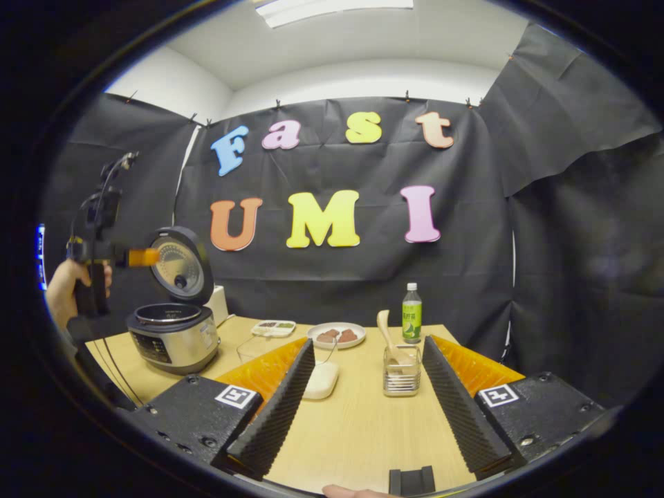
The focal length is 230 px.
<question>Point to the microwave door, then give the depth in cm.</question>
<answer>No microwave door in view</answer>
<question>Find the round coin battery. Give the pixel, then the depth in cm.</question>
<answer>No round coin battery in view</answer>
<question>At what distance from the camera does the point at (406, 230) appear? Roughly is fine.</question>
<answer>Approx. 92 cm</answer>
